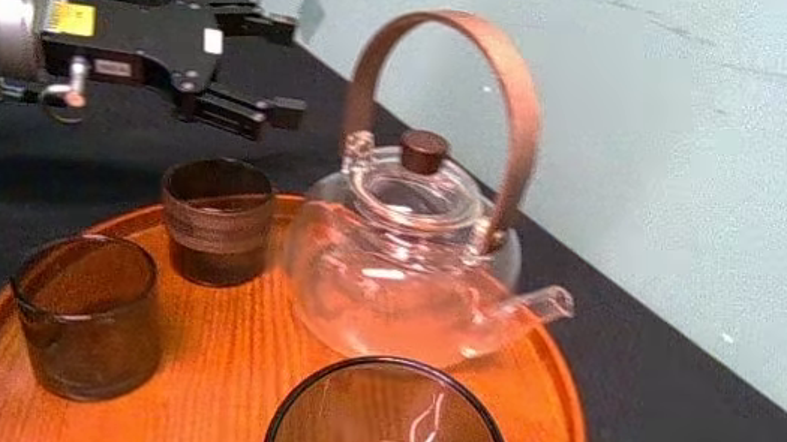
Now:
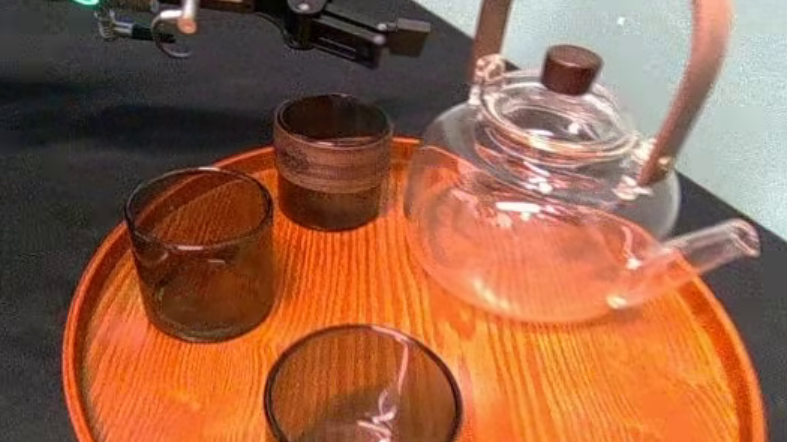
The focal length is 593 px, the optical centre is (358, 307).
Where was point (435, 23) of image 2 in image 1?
[326, 78]
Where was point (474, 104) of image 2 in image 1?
[346, 174]
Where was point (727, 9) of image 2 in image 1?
[536, 118]
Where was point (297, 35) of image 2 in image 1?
[182, 108]
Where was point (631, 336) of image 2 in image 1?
[485, 380]
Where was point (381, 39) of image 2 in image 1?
[261, 117]
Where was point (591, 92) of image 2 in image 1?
[441, 171]
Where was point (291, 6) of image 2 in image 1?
[176, 85]
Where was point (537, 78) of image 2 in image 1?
[398, 156]
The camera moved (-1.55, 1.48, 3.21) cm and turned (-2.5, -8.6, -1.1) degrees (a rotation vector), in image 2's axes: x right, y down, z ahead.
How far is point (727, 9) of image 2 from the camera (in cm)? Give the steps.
In image 1: (536, 118)
Lens distortion: small
Without the rotation = (536, 118) rotated by (2.5, 8.6, 1.1) degrees = (646, 81)
Parallax in x = 646 − 727 = -81 px
Pixels from centre = 646 − 358 = 288 px
Depth = (focal length × move right − pixels from centre × move ahead) / parallax = (593 × (-1.55) − 288 × 3.21) / (-81) = (-919.15 − 924.48) / (-81) = -1843.63 / (-81) = 22.8 cm
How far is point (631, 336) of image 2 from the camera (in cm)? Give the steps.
In image 1: (485, 380)
Lens distortion: small
Without the rotation = (485, 380) rotated by (2.5, 8.6, 1.1) degrees = (580, 360)
Parallax in x = 580 − 631 = -51 px
Pixels from centre = 580 − 358 = 222 px
Depth = (focal length × move right − pixels from centre × move ahead) / parallax = (593 × (-1.55) − 222 × 3.21) / (-51) = (-919.15 − 712.62) / (-51) = -1631.77 / (-51) = 32.0 cm
